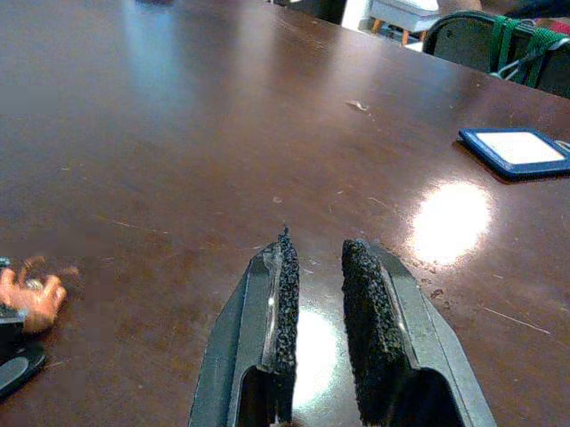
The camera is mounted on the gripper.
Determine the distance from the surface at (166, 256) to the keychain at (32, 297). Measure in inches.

Estimated: 2.1 inches.

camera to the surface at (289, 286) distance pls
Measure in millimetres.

I'd estimate 83 millimetres.

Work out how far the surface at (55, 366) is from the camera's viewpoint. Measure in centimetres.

That's 12.3 centimetres.

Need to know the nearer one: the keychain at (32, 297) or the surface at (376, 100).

Should be the keychain at (32, 297).

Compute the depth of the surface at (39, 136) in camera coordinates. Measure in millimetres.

It's about 237 millimetres away.

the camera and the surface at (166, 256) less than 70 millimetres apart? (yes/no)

No.

